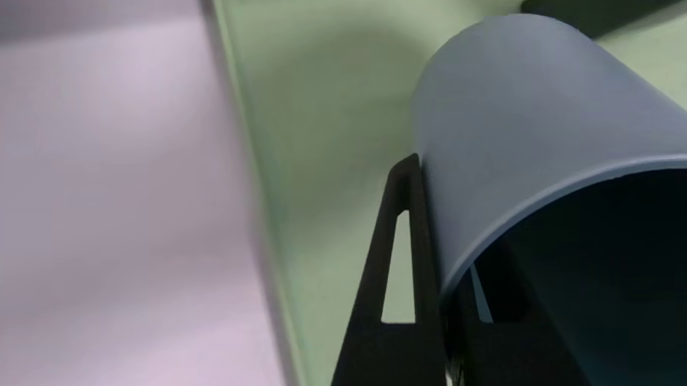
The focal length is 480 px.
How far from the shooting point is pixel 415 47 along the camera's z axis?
22.4 centimetres

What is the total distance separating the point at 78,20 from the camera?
21.0cm

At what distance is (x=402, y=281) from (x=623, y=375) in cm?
12.6

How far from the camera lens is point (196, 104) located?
21.6cm

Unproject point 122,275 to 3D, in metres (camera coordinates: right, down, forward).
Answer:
(-0.092, 0.035, 0.212)

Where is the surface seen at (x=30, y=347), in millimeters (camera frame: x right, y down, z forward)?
(-128, 63, 208)

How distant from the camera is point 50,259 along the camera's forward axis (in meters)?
0.21

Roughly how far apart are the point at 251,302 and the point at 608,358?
0.497 ft

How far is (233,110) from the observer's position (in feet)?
0.71

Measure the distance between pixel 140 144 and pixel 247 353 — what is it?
0.10m

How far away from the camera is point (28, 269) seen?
0.684ft

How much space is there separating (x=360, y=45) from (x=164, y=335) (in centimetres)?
15.4

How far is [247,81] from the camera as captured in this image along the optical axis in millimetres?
216

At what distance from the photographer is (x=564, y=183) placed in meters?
0.07

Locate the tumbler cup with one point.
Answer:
(546, 121)
